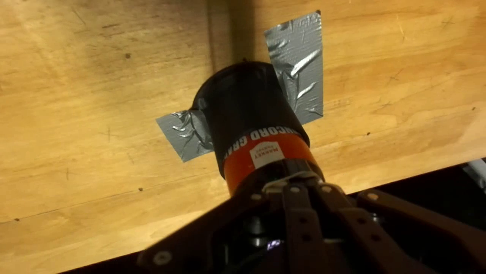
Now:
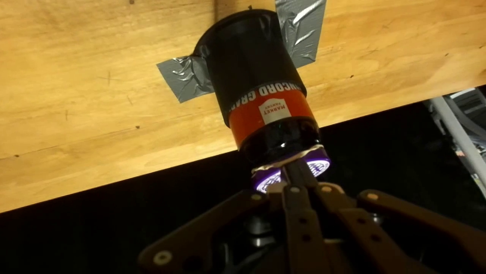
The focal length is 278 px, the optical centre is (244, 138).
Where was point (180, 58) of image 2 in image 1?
[179, 113]
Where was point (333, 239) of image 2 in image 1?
on the gripper
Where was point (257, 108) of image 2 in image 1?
[248, 153]
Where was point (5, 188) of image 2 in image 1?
[4, 258]
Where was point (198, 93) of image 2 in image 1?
[201, 151]
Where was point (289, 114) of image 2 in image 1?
[282, 156]
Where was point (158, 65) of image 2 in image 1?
[157, 120]
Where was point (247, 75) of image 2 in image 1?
[240, 120]
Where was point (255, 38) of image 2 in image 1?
[250, 86]
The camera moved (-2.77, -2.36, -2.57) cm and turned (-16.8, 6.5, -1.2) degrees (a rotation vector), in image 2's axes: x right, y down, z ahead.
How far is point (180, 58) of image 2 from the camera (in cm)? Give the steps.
Same point in image 1: (179, 113)
Lens distortion: small
Corrected for the turn = (179, 113) rotated by (16.8, -6.5, 1.2) degrees = (140, 21)
Parallax in x = 140 - 180 = -40 px
Pixels from centre = 140 - 244 = -104 px
Depth = (focal length × move right - pixels from centre × move ahead) / parallax = (278 × (-2.77) - (-104) × (-2.57)) / (-40) = (-770.06 - 267.28) / (-40) = -1037.34 / (-40) = 25.9 cm
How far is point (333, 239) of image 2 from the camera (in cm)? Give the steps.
Same point in image 1: it moves with the camera, so can't triangulate
Depth by eye ≈ 10.1 cm
